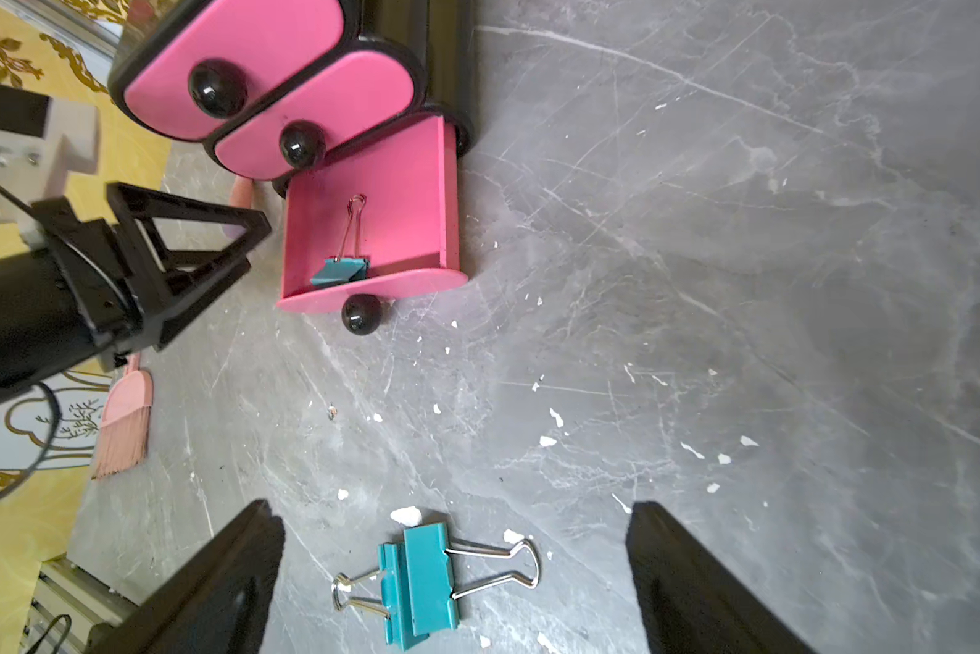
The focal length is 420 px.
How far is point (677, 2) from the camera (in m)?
0.266
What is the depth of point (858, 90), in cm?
20.3
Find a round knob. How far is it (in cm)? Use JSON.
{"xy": [218, 81], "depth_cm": 23.5}
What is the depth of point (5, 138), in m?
0.215
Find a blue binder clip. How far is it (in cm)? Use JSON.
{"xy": [419, 596], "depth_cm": 24.5}
